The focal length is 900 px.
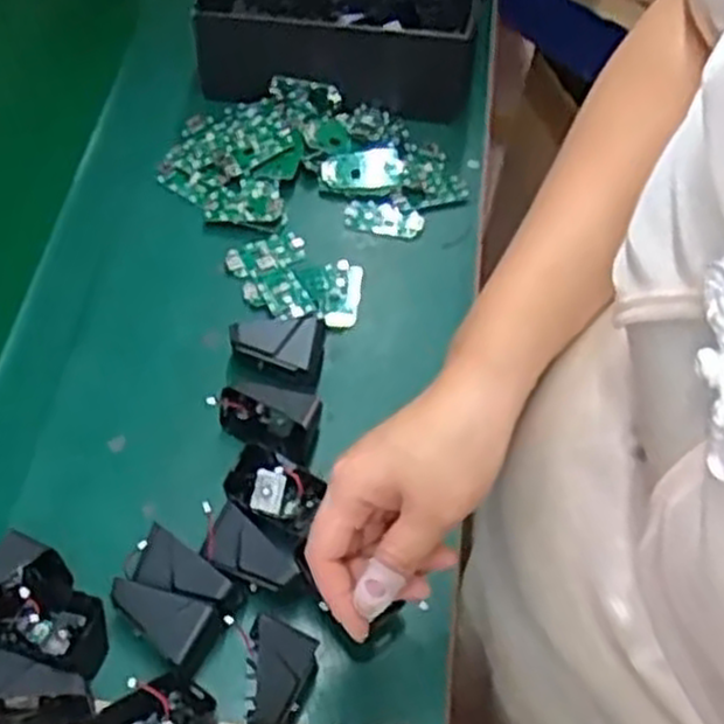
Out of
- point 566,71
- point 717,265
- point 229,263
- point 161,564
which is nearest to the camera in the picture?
point 717,265

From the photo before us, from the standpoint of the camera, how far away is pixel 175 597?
1.678 feet

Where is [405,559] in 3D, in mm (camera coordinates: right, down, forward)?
(19, 88, 395)

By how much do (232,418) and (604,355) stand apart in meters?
0.300

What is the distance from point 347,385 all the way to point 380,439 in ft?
0.853

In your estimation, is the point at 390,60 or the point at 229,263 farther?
the point at 390,60

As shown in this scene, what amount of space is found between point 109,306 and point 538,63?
0.762 meters

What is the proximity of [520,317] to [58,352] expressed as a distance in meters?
0.392

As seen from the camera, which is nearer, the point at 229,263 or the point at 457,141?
the point at 229,263

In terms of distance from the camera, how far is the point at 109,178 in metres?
0.795

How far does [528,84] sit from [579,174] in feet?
2.860

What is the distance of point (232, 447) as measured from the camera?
64.1cm

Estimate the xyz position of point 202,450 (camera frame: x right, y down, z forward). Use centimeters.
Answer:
(-11.6, 6.4, 63.9)

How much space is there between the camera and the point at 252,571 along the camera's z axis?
531mm

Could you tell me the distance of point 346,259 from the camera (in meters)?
0.734

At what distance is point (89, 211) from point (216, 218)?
11.6 centimetres

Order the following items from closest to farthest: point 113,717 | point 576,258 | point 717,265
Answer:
point 717,265, point 576,258, point 113,717

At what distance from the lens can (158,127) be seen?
0.832 meters

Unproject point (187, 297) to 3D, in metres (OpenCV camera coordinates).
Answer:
(-0.137, -0.051, 0.698)

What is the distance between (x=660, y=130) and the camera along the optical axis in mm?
396

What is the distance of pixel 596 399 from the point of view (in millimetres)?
379

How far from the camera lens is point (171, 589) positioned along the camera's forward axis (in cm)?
52.1

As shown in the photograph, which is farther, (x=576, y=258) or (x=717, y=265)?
(x=576, y=258)
